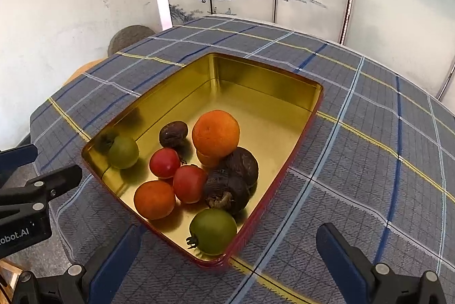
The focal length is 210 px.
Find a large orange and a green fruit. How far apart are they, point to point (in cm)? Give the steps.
Large orange: pixel (215, 133), depth ~ 16.3 cm
Green fruit: pixel (213, 228), depth ~ 14.7 cm
Gap across the image ~ 7.0 cm
Depth gap = 16.3 - 14.7 = 1.6 cm
Distance = sqrt(gap across the image**2 + depth gap**2) = sqrt(7.0**2 + 1.6**2) = 7.2 cm
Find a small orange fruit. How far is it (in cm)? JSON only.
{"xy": [153, 197], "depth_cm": 16.4}
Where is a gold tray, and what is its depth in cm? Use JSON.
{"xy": [274, 104], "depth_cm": 27.3}
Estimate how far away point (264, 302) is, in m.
0.137
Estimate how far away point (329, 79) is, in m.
0.322
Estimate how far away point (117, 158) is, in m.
0.197
